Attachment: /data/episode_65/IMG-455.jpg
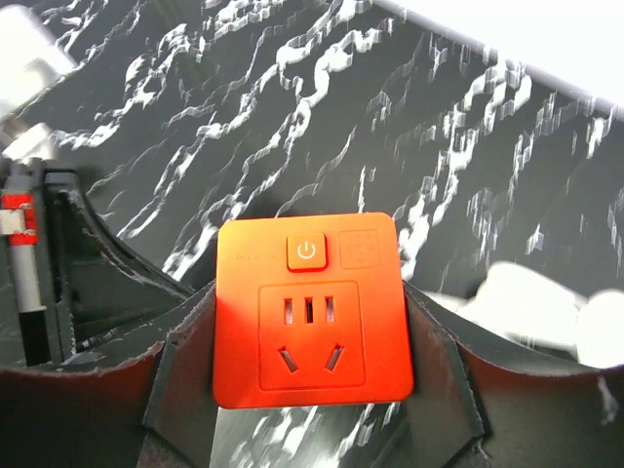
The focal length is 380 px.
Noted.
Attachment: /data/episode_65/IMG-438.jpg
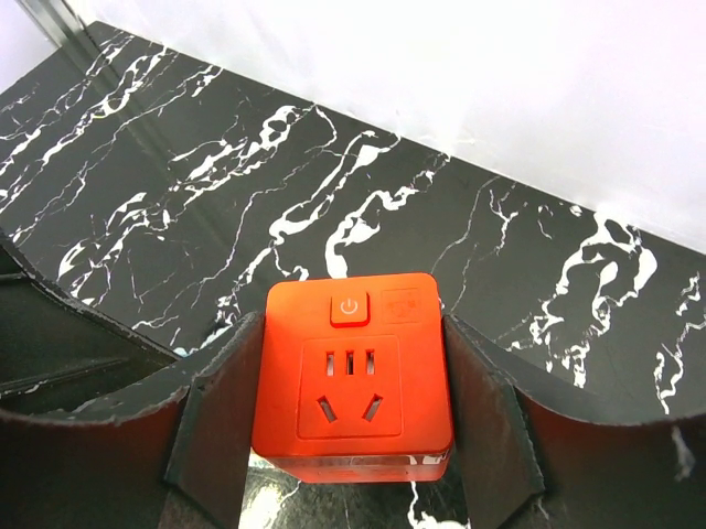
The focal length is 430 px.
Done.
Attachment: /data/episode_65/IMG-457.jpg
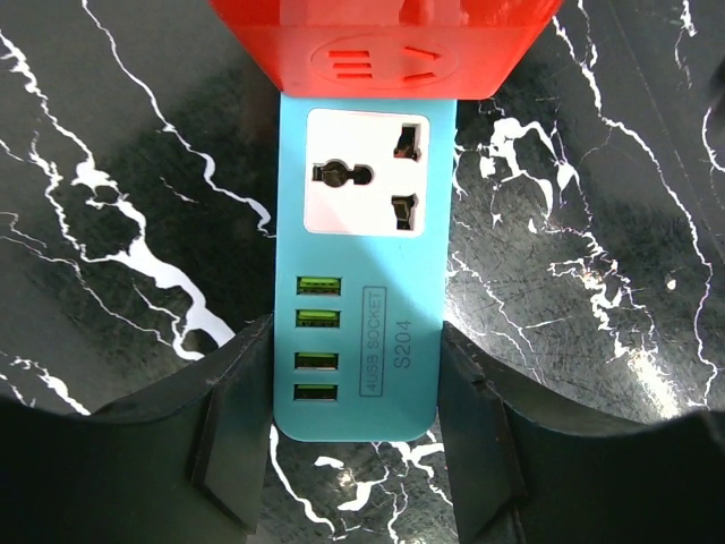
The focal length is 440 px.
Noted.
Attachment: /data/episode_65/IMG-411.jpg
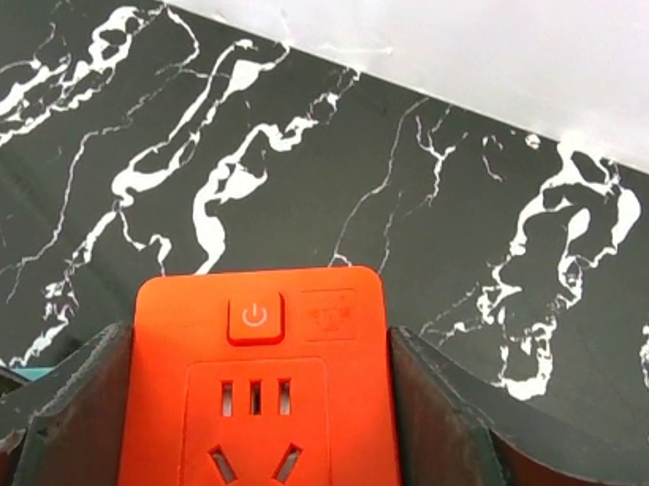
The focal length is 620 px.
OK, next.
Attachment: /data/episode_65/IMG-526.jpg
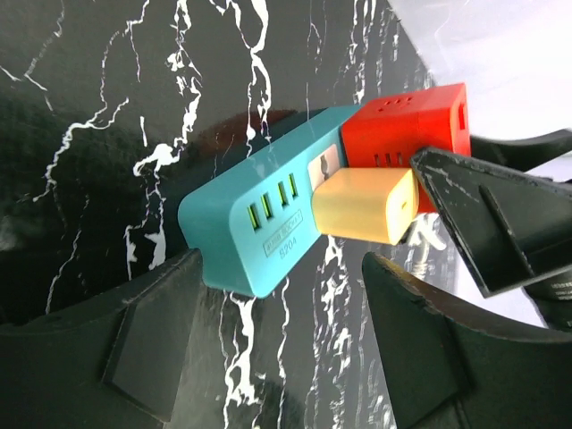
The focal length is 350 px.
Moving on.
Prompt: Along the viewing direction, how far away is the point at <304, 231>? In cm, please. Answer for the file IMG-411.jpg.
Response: The distance between the camera and the point at <304, 231> comes out to 26.0 cm.

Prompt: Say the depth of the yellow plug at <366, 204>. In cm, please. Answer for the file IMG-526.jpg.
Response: The yellow plug at <366, 204> appears at a camera distance of 16.8 cm.

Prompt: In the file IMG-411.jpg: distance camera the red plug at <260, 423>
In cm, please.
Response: By my estimate, the red plug at <260, 423> is 12.8 cm from the camera.

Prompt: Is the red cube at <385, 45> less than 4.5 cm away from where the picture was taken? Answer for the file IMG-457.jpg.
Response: no

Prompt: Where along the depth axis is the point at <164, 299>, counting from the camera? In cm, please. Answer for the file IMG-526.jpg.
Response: Measured from the camera, the point at <164, 299> is 10.5 cm away.

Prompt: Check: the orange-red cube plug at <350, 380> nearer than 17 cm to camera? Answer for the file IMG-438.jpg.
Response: yes

